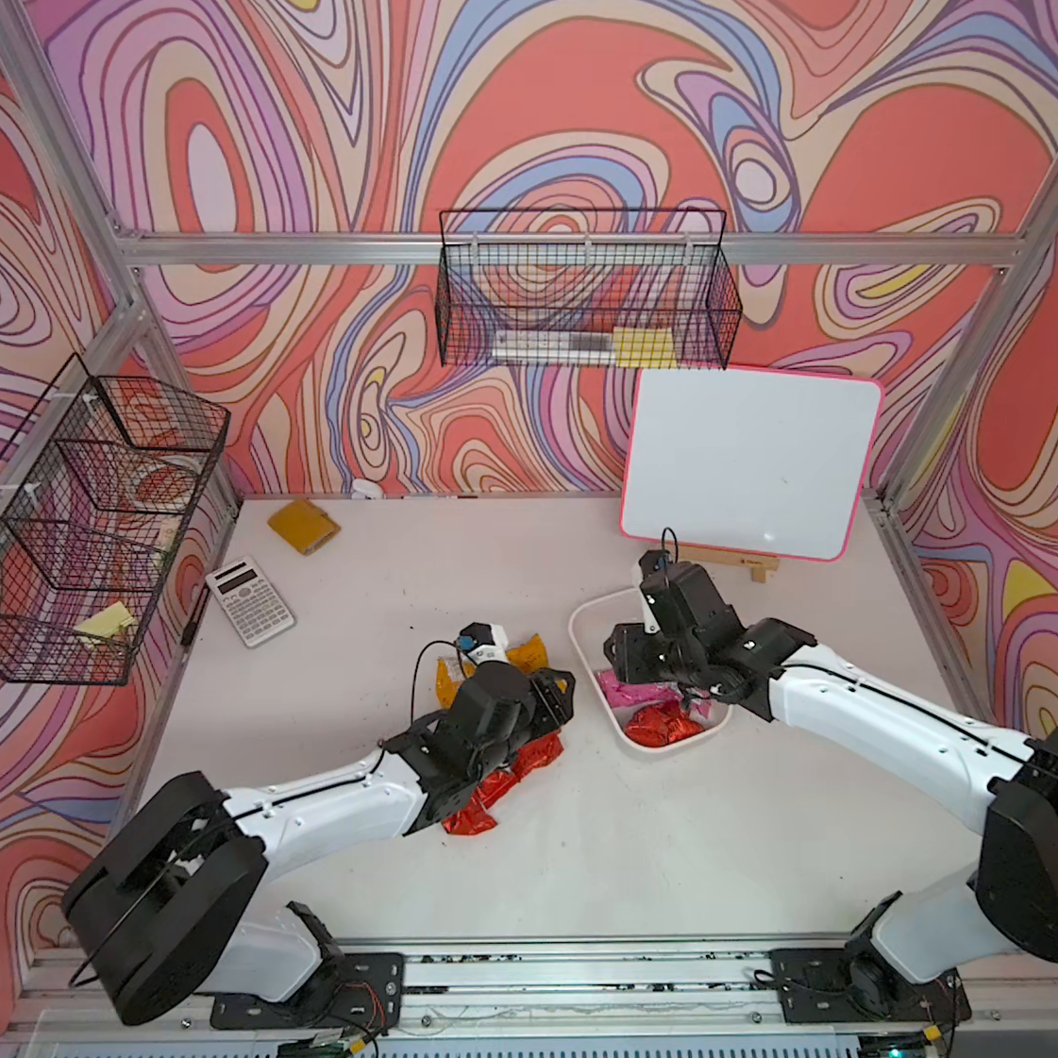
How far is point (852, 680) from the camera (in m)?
0.547
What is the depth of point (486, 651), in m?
0.785
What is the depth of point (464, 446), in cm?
118.8
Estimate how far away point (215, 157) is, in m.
0.839
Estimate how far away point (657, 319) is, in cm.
102.8
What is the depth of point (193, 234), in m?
0.906
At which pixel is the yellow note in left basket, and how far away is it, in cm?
(112, 621), 72.5 cm
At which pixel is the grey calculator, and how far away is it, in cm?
(247, 598), 106.9 cm
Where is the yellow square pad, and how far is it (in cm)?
(307, 527), 118.0 cm
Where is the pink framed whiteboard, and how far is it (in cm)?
(749, 462), 102.7 cm
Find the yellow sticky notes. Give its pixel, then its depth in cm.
(638, 346), 83.6 cm
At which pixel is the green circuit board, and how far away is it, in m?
(318, 1056), 0.715 m
